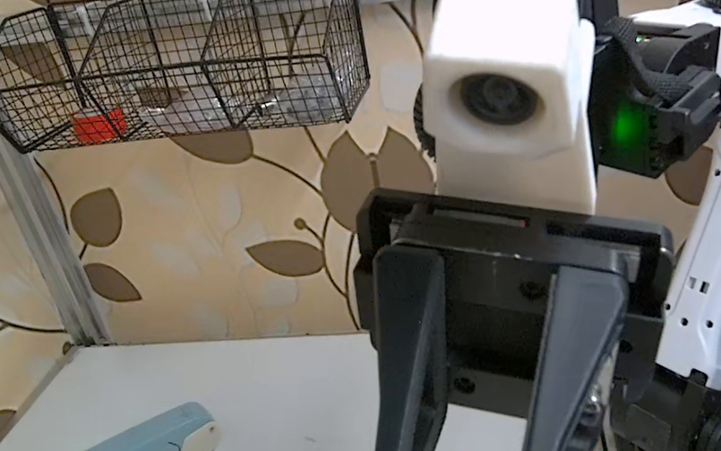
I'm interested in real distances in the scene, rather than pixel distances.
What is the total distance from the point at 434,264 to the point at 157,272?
0.82 m

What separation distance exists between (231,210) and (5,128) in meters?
0.28

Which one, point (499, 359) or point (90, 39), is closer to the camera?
point (499, 359)

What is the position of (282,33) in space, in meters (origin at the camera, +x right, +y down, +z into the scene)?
(-0.082, -0.202, 0.696)

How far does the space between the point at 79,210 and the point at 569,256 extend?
0.86m

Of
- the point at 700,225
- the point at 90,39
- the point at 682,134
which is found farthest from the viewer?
the point at 90,39

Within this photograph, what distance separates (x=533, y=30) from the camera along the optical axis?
12.3 centimetres

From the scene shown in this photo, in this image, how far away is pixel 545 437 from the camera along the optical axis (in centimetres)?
14.1

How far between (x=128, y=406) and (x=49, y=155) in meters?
0.34

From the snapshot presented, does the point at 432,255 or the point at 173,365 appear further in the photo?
the point at 173,365

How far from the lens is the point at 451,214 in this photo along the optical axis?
192 millimetres

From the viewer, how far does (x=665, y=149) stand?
26.0cm

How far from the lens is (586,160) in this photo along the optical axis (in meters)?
0.17

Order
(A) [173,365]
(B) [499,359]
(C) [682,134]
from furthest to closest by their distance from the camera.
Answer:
(A) [173,365], (C) [682,134], (B) [499,359]

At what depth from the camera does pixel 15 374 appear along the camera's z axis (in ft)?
2.82

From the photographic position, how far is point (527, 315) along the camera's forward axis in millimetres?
183

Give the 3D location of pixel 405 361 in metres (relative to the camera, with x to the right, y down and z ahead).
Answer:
(0.013, 0.034, 0.160)

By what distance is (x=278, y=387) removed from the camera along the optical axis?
75.7cm

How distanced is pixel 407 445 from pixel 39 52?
2.529ft

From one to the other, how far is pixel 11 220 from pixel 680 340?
83.5 cm

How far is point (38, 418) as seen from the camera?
80.7 cm

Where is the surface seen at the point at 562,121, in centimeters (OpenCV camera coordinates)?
(4.8, -2.3, 13.6)

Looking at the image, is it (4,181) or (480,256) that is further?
(4,181)
